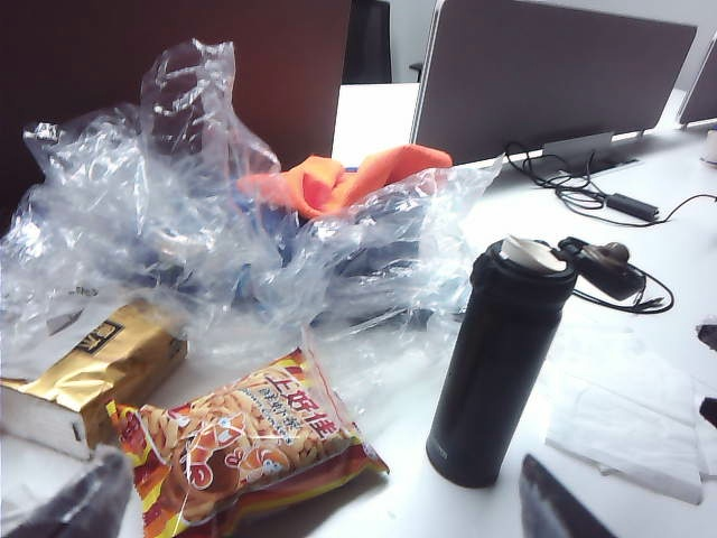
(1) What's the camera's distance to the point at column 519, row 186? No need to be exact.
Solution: I'd estimate 109 centimeters.
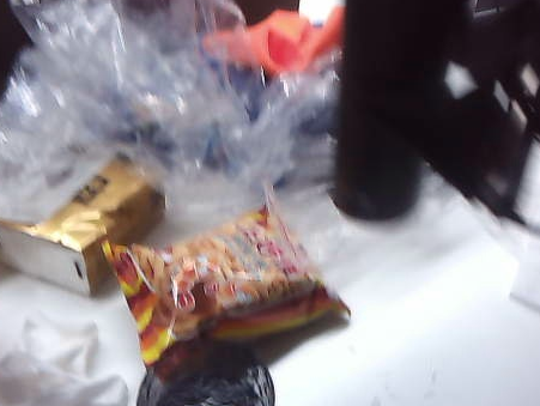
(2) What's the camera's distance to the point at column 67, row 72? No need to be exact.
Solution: I'd estimate 48 centimeters.
